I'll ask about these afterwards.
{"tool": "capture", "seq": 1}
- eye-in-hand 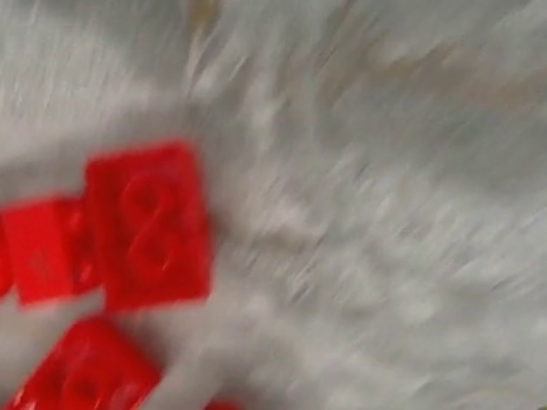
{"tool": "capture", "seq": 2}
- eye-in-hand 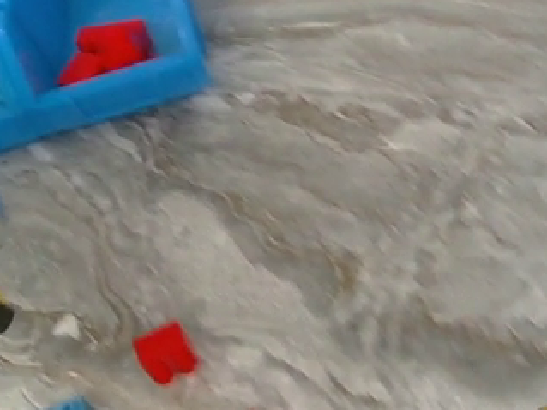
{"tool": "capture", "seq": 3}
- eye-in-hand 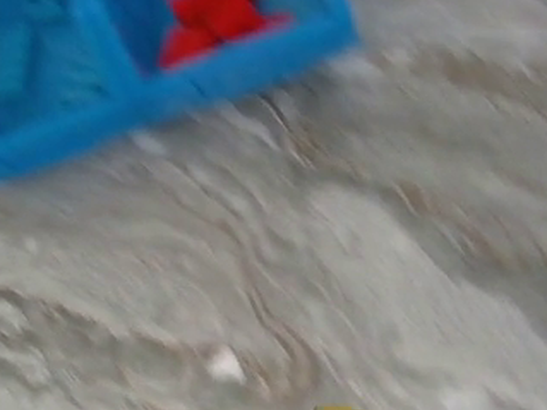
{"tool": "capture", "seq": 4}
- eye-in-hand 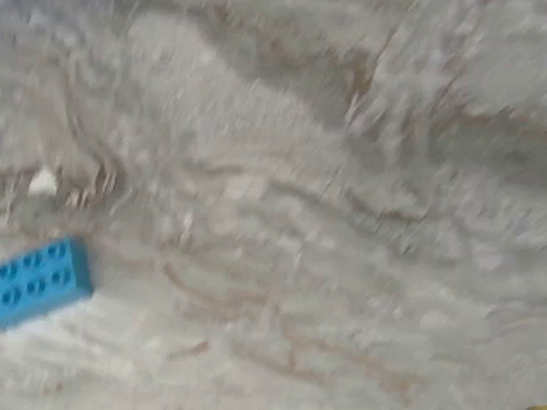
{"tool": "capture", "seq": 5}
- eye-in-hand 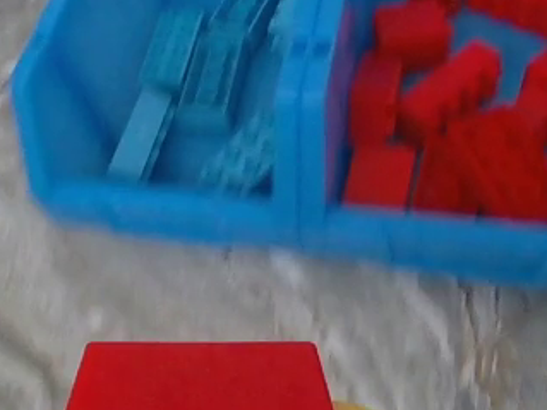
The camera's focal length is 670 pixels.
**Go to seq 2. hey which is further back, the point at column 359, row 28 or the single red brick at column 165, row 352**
The point at column 359, row 28 is deeper.

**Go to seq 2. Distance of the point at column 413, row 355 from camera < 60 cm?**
Yes

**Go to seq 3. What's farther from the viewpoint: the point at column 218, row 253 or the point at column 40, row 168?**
The point at column 40, row 168 is further.

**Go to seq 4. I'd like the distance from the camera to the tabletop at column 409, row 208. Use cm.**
33.9 cm or so.

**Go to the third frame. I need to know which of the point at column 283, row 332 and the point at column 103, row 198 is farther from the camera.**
The point at column 103, row 198, it's more distant.

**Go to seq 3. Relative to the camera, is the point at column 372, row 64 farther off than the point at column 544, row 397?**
Yes

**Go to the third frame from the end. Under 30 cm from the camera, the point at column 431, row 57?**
No

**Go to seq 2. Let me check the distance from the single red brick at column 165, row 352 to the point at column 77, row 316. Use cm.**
They're about 9.4 cm apart.

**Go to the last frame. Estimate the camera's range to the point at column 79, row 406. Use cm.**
Close to 7.4 cm.

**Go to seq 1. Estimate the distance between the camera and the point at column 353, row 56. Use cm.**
The point at column 353, row 56 sits about 21.1 cm away.

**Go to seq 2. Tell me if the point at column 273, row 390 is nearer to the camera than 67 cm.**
Yes

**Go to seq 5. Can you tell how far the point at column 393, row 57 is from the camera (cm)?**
I'd say 41.2 cm.

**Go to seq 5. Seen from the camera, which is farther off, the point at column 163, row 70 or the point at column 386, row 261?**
Probably the point at column 163, row 70.

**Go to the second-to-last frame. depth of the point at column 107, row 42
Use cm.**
Roughly 43.3 cm from the viewpoint.

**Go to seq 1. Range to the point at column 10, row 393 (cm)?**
That's 22.7 cm.

